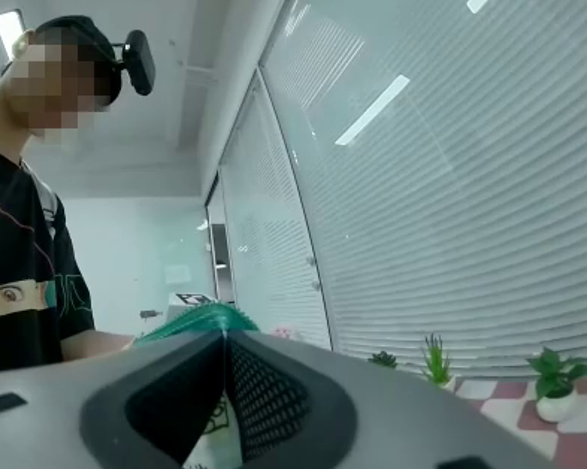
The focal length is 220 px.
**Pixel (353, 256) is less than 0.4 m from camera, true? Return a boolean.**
False

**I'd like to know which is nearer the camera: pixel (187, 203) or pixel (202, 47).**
Pixel (202, 47).

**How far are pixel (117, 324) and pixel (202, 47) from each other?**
3.00 m.

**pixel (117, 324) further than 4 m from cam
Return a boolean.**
False

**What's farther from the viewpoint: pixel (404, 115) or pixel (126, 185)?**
Pixel (126, 185).

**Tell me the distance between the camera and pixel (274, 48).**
1.04 m.

